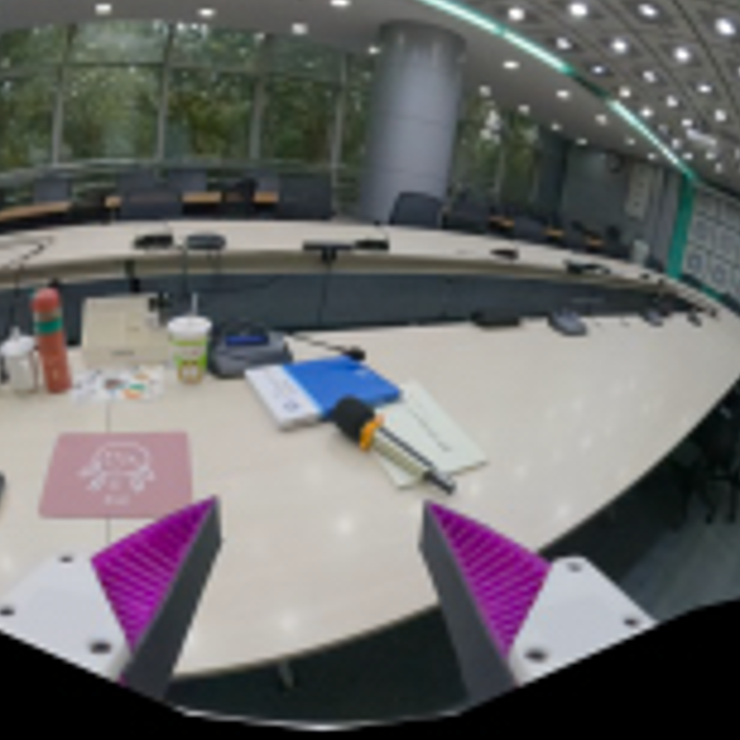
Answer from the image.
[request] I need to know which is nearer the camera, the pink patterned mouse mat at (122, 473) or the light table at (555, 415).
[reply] the pink patterned mouse mat
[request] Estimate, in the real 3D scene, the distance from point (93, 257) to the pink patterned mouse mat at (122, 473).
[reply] roughly 1.47 m
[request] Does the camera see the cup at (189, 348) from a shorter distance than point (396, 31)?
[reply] yes
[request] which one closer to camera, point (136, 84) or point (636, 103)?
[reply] point (136, 84)
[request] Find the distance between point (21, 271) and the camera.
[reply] roughly 1.40 m
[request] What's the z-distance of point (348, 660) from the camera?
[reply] roughly 1.08 m
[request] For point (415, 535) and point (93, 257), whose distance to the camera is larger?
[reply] point (93, 257)
